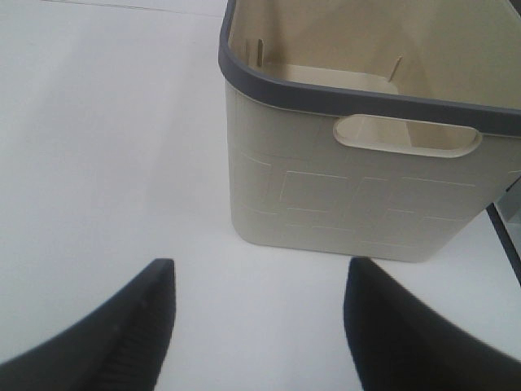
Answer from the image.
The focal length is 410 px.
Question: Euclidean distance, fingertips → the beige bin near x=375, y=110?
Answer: 16.5cm.

